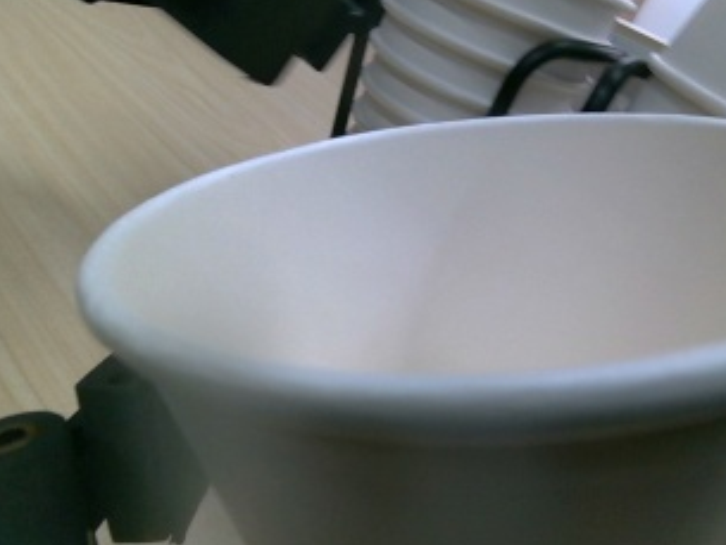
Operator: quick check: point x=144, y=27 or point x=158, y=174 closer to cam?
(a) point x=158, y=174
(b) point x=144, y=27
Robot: (a)
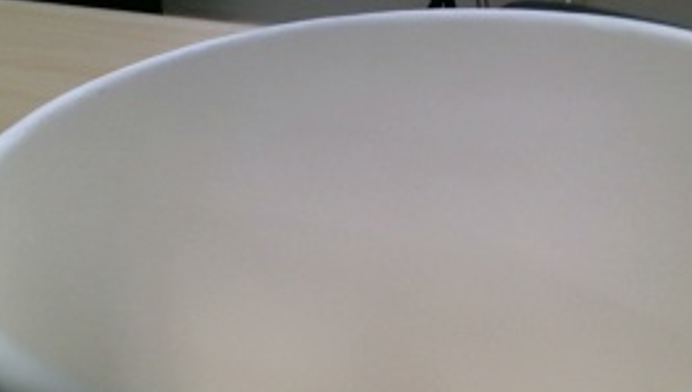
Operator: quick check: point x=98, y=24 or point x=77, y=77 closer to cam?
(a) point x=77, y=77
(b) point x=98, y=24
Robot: (a)
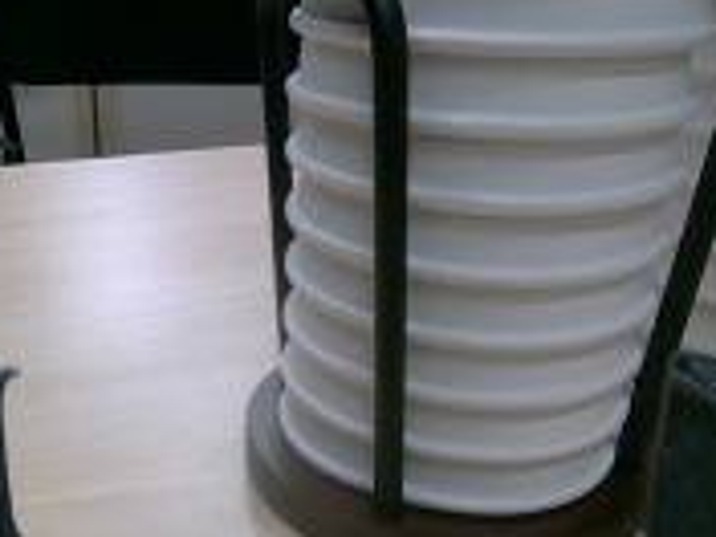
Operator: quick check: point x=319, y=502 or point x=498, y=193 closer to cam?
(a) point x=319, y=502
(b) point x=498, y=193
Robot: (b)
